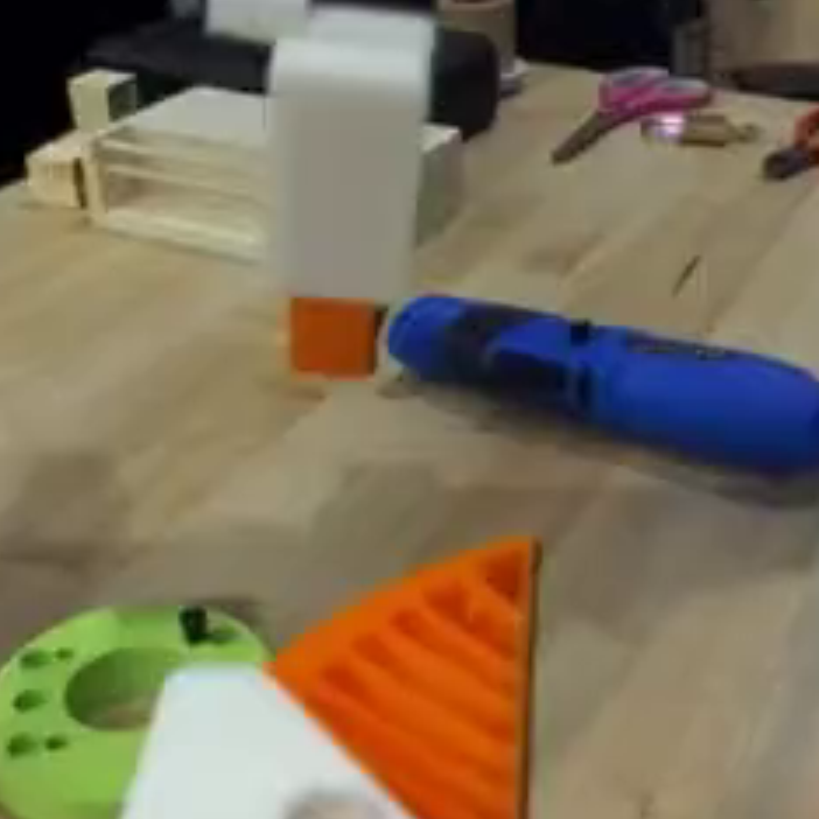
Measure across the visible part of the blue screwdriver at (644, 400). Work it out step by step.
True size ≈ 4.3 cm
Endpoints: (637, 440), (657, 337)
Size in the image = √((657 - 637)² + (440 - 337)²) = 105 px
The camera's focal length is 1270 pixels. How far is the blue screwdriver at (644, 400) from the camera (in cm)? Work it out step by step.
Depth = focal length · true size / size in the image = 1270 · 4.3 / 105 = 52.0 cm
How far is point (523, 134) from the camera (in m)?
0.886
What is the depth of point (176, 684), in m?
0.158
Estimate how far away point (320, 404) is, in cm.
56.9
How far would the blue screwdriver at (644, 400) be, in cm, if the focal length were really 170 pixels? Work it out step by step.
Depth = focal length · true size / size in the image = 170 · 4.3 / 105 = 7.0 cm
